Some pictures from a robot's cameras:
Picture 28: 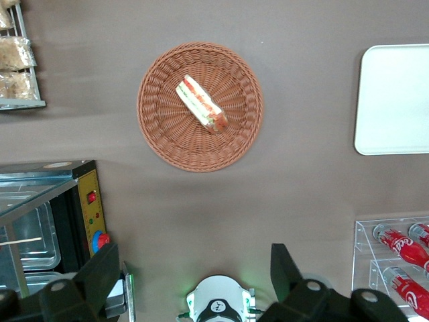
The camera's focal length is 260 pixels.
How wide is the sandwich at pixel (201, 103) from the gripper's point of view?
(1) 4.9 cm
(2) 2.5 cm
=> 1
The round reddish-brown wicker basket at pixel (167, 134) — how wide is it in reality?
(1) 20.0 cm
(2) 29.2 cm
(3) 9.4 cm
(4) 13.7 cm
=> 2
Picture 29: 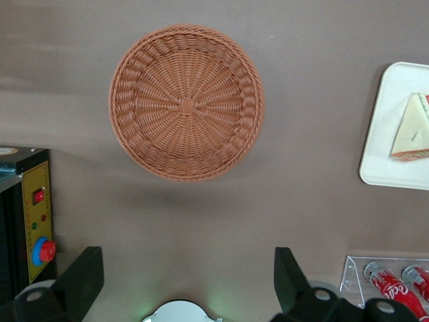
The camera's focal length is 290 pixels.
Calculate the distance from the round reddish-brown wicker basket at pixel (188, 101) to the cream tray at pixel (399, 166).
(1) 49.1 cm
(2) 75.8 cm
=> 1
